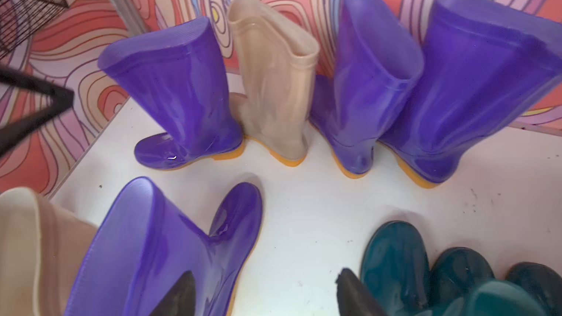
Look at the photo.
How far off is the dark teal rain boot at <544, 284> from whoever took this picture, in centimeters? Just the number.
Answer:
31.9
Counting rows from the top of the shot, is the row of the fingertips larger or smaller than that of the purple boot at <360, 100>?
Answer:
larger
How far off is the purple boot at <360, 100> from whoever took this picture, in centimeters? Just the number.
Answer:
30.9
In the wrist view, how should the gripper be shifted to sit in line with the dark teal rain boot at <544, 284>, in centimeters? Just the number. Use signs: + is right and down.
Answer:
+35.5, +20.7
